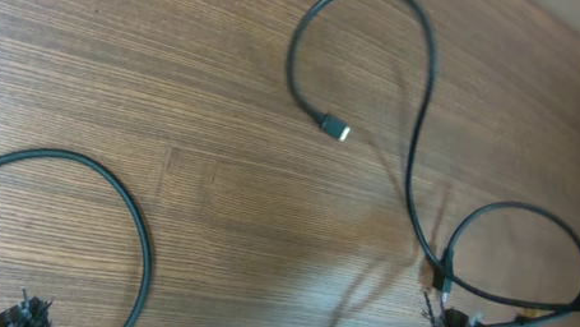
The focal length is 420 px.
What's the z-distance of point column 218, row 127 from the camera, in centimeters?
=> About 31.5 cm
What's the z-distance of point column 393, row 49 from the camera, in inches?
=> About 16.1 in
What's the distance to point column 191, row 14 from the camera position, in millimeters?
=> About 306 mm
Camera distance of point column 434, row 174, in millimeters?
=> About 435 mm
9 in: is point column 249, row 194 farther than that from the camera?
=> Yep
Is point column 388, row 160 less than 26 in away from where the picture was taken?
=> Yep
